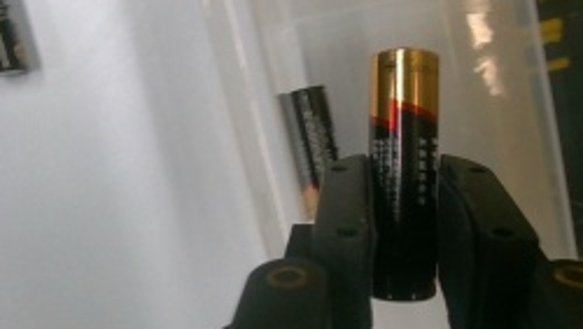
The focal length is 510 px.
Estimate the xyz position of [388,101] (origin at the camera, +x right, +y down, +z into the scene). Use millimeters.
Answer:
(19, -12, 100)

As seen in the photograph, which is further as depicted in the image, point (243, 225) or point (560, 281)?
point (243, 225)

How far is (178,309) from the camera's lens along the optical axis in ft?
0.76

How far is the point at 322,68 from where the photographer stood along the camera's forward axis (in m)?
0.22

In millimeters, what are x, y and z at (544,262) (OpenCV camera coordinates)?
(37, 14, 70)

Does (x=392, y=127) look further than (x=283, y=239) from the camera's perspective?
No

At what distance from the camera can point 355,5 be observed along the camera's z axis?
22.1cm

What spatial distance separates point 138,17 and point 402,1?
0.365ft

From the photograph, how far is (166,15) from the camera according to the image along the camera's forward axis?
0.22m

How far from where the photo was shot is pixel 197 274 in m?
0.23

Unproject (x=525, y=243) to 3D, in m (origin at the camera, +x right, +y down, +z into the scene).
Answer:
(0.034, 0.012, 0.070)

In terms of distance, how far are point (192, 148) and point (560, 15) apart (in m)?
0.17

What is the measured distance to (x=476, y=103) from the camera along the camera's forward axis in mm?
214

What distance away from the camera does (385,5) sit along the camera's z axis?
0.22 metres

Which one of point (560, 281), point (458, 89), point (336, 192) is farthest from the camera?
point (458, 89)

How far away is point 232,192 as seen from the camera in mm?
228

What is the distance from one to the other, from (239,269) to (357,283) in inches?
6.41

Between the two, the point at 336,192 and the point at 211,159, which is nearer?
the point at 336,192

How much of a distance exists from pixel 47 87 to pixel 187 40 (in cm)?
6.0

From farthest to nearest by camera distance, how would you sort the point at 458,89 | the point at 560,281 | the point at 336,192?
the point at 458,89 → the point at 336,192 → the point at 560,281

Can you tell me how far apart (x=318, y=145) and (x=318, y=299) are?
126 millimetres

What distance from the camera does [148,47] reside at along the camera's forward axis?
0.22m

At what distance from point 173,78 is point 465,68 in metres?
0.13
